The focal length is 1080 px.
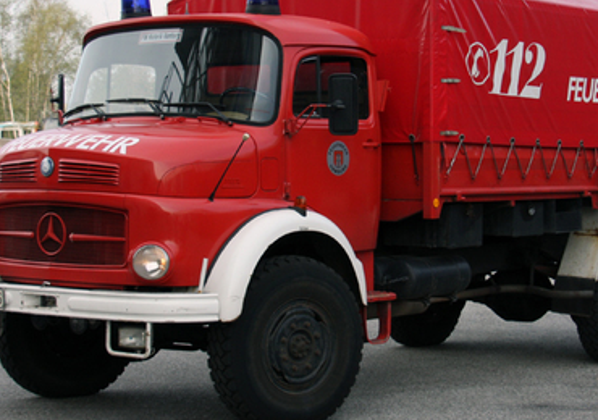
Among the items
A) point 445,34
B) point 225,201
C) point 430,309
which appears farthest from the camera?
point 430,309

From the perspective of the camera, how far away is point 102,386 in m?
7.76

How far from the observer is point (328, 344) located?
671cm

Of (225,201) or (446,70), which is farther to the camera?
(446,70)

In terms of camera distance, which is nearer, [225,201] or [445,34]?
[225,201]

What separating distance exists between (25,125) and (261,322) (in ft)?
230

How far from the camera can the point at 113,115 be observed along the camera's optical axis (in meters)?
6.99

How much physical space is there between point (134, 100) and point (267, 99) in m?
0.86

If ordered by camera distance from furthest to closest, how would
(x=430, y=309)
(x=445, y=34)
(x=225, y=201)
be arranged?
(x=430, y=309), (x=445, y=34), (x=225, y=201)

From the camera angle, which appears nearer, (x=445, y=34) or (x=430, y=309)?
(x=445, y=34)

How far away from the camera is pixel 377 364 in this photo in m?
9.01

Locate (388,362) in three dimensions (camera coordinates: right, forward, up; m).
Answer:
(0.76, 9.12, -1.29)

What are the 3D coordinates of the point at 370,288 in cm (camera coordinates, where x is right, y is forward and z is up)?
(51, 763, -55)

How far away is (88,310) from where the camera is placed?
6.14m

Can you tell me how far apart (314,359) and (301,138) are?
1405mm

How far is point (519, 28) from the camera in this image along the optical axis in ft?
27.6

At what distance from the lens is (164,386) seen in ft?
26.3

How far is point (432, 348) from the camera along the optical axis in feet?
32.4

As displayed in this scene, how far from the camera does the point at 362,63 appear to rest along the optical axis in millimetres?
7510

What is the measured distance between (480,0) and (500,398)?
9.67ft

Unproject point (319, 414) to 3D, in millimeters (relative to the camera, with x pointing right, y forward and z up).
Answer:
(124, 6599, -1245)

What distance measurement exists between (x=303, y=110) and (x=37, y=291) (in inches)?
78.5

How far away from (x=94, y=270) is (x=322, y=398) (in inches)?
62.1
